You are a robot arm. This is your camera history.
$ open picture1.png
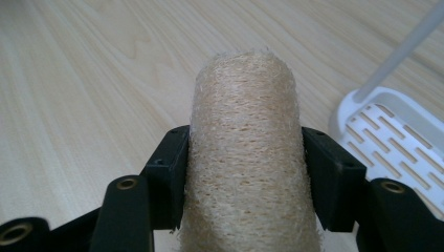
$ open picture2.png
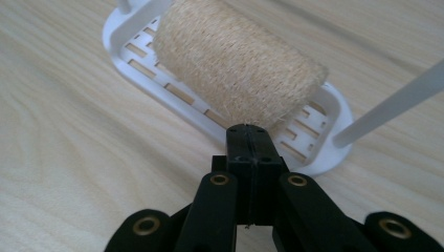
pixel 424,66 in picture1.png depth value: 198 mm
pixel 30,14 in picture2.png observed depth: 165 mm
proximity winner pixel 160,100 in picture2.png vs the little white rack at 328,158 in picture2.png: The little white rack at 328,158 in picture2.png
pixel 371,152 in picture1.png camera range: 162 mm
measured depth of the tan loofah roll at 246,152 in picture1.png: 66 mm
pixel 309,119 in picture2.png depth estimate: 144 mm
